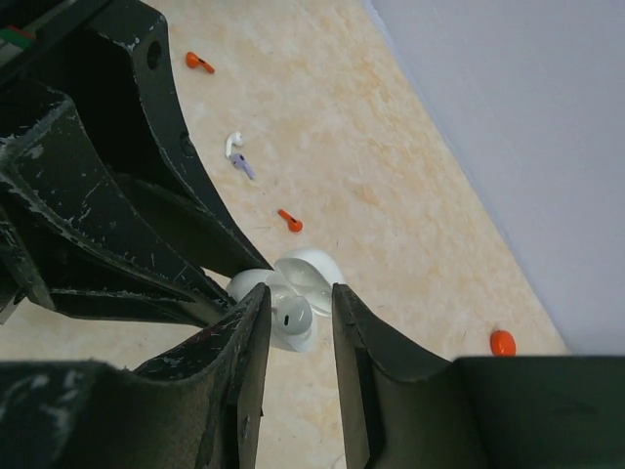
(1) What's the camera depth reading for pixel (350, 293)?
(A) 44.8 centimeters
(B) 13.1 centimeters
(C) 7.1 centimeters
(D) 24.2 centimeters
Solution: (B)
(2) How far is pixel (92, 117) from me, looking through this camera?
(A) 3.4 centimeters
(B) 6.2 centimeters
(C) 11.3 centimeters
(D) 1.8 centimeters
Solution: (C)
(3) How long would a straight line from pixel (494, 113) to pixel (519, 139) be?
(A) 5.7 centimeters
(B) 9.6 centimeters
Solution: (A)
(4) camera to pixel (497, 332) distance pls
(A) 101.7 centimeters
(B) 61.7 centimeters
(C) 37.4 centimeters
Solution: (B)
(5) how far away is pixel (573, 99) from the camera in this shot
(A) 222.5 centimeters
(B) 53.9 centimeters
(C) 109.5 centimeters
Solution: (B)
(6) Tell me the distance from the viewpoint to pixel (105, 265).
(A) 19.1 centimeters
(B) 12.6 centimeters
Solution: (B)
